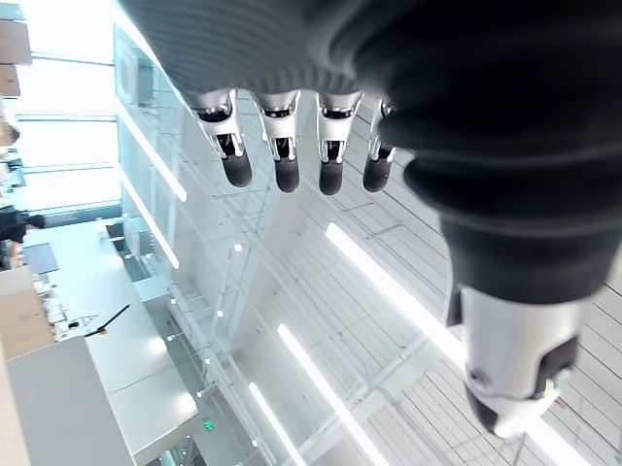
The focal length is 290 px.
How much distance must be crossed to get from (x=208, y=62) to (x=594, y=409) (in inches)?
124.53

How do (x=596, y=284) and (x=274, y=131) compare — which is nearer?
(x=596, y=284)

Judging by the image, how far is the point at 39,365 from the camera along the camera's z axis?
3.300 ft

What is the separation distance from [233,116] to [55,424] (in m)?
1.285

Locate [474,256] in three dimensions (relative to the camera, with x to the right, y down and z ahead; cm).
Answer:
(3.5, 0.3, 6.8)

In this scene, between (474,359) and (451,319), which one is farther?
(451,319)

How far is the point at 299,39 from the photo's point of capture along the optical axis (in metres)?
0.056

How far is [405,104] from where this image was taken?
0.189 ft

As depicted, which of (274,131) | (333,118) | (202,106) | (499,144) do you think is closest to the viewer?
(499,144)

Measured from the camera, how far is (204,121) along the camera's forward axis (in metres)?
0.110

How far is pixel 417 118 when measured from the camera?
0.056 metres

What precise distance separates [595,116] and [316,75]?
0.052 metres

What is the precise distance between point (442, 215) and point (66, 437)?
52.09 inches

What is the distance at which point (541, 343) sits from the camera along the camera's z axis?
0.074 m

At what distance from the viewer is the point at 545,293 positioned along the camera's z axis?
0.062 m

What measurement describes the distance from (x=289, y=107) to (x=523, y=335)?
108 millimetres

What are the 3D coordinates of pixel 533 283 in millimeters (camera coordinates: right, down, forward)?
(44, 9, 62)

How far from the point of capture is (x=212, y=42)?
57mm

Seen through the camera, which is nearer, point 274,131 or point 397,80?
point 397,80

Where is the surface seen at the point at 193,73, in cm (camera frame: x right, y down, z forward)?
(-2.9, -3.8, 6.7)

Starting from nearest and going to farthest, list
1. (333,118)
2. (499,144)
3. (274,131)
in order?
(499,144), (333,118), (274,131)

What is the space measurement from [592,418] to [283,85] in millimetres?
3191

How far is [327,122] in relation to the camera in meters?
0.123
